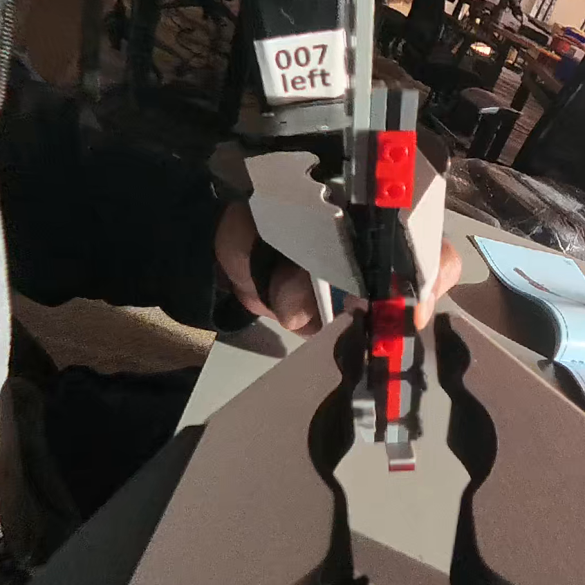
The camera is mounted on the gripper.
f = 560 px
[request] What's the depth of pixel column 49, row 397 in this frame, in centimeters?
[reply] 38.7 cm.
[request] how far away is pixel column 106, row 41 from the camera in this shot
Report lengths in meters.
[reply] The camera is 2.931 m from pixel column 106, row 41.
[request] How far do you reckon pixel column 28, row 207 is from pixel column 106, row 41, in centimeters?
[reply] Approximately 286.2 cm.
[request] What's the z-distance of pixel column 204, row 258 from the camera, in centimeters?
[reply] 33.8 cm.
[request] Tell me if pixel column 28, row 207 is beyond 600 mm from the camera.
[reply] no
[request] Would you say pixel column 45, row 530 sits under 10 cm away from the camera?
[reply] no
